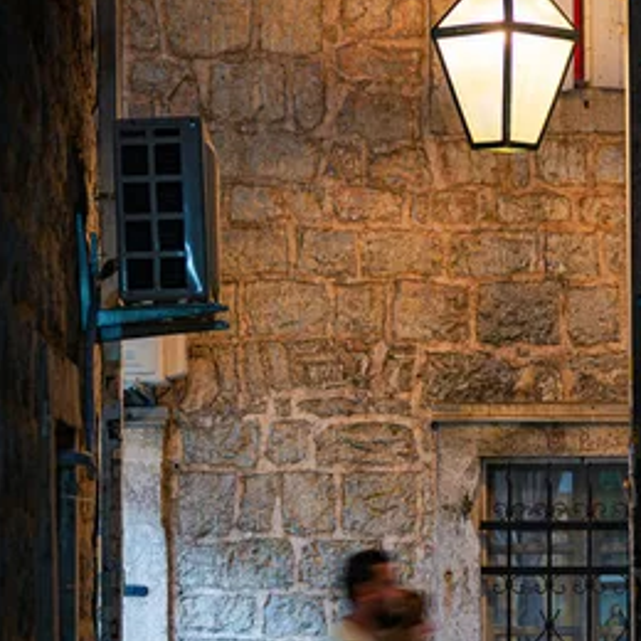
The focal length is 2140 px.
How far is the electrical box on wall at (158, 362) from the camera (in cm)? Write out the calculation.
Edges: (121, 362), (188, 362)
Real size ≈ 28.0 cm
Size in the image = 188 − 121 = 67 px
Distance = focal length × real size / size in the image = 2140 × 28.0 / 67 = 894.3 cm
